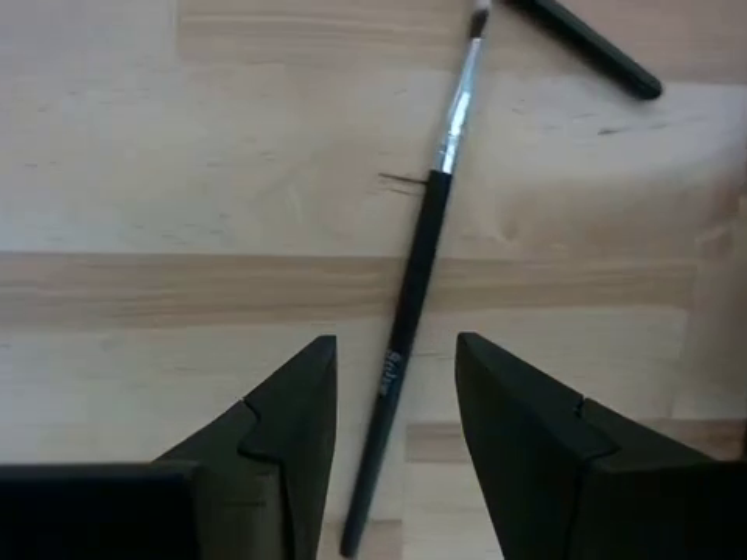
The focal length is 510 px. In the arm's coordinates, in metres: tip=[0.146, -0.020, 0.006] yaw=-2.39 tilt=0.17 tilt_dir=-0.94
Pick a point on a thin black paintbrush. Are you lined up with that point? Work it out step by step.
Thin black paintbrush: at (419, 263)
Spot straight below the gripper: (397, 332)
Gap right in the image ≈ 0.005 m
Gap up in the image ≈ 0.019 m
Image right, in the arm's axes = (cos(yaw), sin(yaw)) = (cos(-2.39), sin(-2.39)) = (-0.731, -0.683)
Image up, in the arm's axes = (-sin(yaw), cos(yaw)) = (0.683, -0.731)
Move = gap right · image right + gap up · image up = 0.005 · (-0.731, -0.683) + 0.019 · (0.683, -0.731) = (0.009, -0.017) m
New position = tip + move = (0.146, -0.020) + (0.009, -0.017) = (0.155, -0.037) m
Distance to move = √(0.009² + (-0.017)²) = 0.019 m
Lined up (within 0.02 m)? 0.019 < 0.02, so yes
